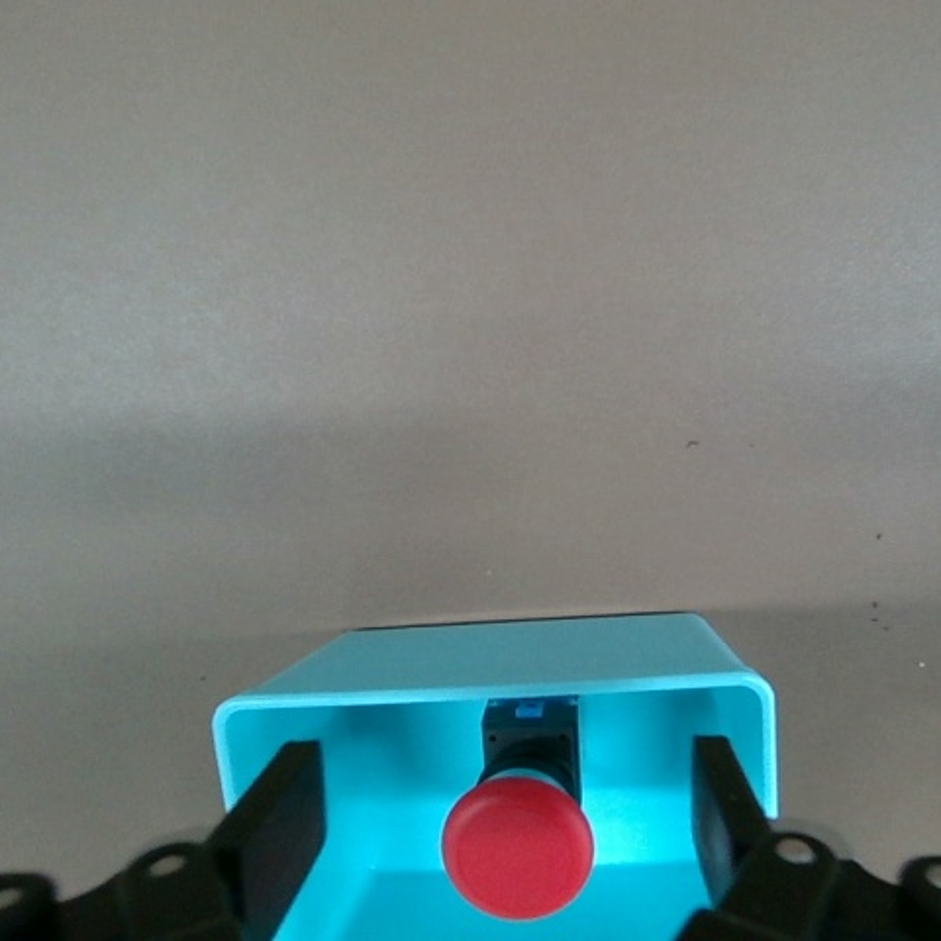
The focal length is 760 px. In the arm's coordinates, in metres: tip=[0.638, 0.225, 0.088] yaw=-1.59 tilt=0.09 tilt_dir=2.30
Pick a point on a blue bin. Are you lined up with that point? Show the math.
Blue bin: pixel (495, 661)
Where the gripper would land: (529, 684)
Error right in the picture ≈ -0.011 m
Error up in the picture ≈ 0.003 m
Picture right, in the arm's axes = (cos(yaw), sin(yaw)) = (cos(-1.59), sin(-1.59)) = (-0.019, -1.000)
Picture up, in the arm's axes = (-sin(yaw), cos(yaw)) = (1.000, -0.019)
Move = error right * picture right + error up * picture up = -0.011 * (-0.019, -1.000) + 0.003 * (1.000, -0.019) = (0.003, 0.011) m
Goal = tip + move = (0.638, 0.225) + (0.003, 0.011) = (0.641, 0.236) m
Distance to move = sqrt(0.003^2 + 0.011^2) = 0.011 m
Lined up (within 0.02 m)? 0.011 < 0.02, so yes
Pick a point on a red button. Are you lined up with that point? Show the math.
Red button: pixel (518, 849)
Where the gripper would land: (529, 684)
Error right in the picture ≈ -0.001 m
Error up in the picture ≈ -0.033 m
Picture right, in the arm's axes = (cos(yaw), sin(yaw)) = (cos(-1.59), sin(-1.59)) = (-0.019, -1.000)
Picture up, in the arm's axes = (-sin(yaw), cos(yaw)) = (1.000, -0.019)
Move = error right * picture right + error up * picture up = -0.001 * (-0.019, -1.000) + (-0.033) * (1.000, -0.019) = (-0.033, 0.002) m
Goal = tip + move = (0.638, 0.225) + (-0.033, 0.002) = (0.605, 0.227) m
Distance to move = sqrt((-0.033)^2 + 0.002^2) = 0.033 m
Lined up (within 0.02 m)? 0.033 >= 0.02, so no
